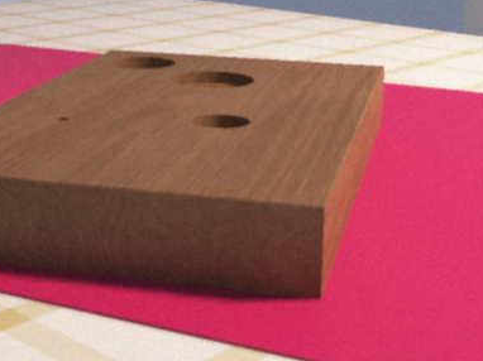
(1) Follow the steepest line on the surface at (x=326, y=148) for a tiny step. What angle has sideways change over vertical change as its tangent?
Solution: Around 90°.
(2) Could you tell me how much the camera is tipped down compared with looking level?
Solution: Around 17°.
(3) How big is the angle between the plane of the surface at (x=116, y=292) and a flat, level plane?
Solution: Around 0°.
